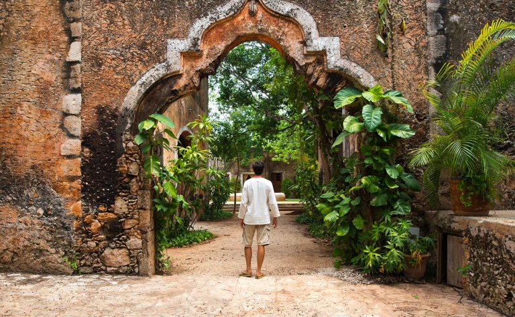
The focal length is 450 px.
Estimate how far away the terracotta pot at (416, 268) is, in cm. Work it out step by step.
Edges: (404, 257), (429, 257)
Physical size ≈ 27.4 cm
Apparent size = 429 − 404 = 25 px
Depth = focal length × physical size / apparent size = 450 × 27.4 / 25 = 493.2 cm
